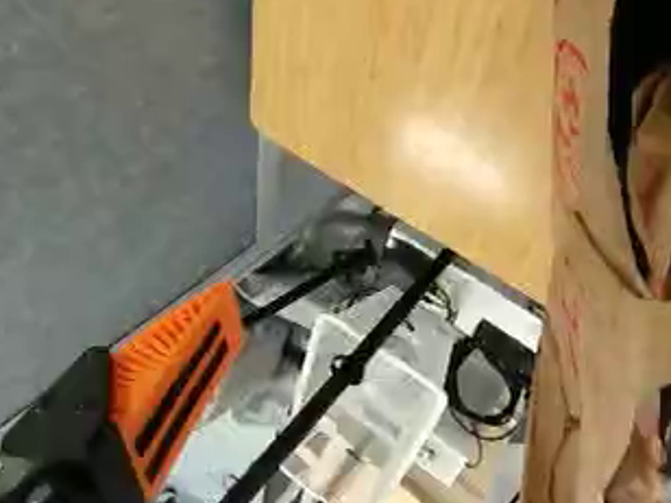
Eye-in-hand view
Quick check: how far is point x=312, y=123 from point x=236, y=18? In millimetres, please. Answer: About 135 millimetres
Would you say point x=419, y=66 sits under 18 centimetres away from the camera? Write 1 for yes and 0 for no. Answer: 0
